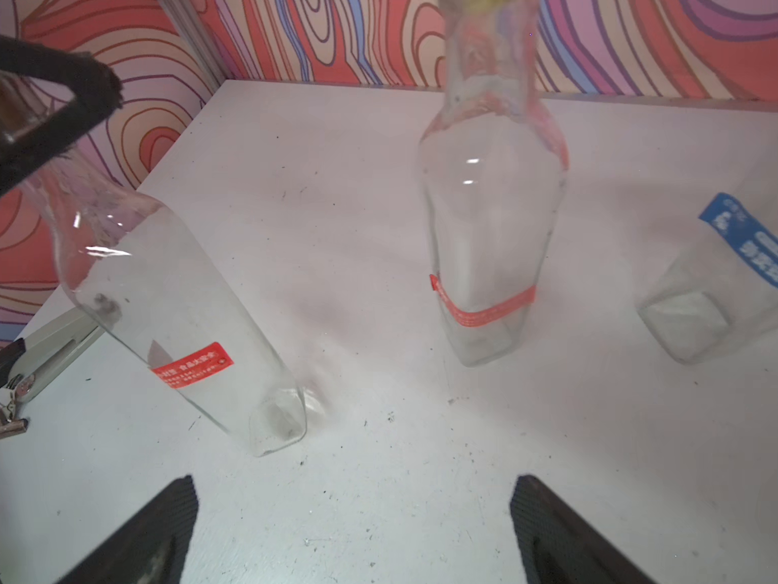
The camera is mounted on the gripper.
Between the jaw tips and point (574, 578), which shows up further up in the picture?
the jaw tips
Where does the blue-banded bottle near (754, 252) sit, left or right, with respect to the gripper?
right
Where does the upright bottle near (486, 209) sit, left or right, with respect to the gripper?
right
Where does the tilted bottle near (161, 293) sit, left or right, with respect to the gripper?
left
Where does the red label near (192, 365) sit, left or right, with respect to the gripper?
left
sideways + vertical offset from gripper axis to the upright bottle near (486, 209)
right: 5.6 centimetres, then up: 5.5 centimetres
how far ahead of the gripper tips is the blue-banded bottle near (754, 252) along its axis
9.7 centimetres
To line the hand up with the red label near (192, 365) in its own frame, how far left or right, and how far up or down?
left: 10.0 centimetres, then down: 3.5 centimetres
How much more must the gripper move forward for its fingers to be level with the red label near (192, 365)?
10.3 centimetres
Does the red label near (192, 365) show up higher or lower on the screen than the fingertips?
higher
